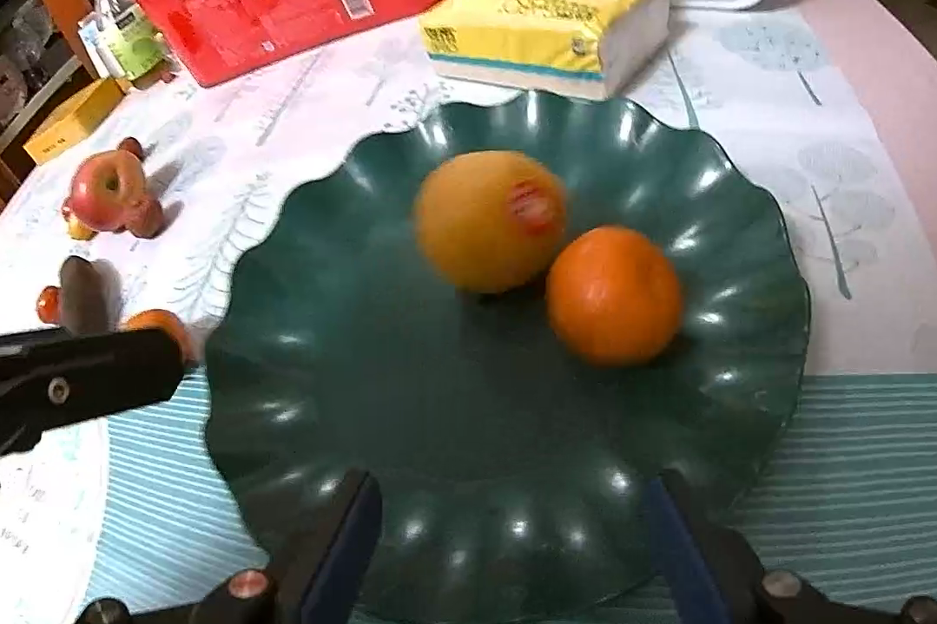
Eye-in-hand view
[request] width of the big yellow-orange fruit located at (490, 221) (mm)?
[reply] 56 mm or so.
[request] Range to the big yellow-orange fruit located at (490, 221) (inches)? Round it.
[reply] It's roughly 7 in from the lens.
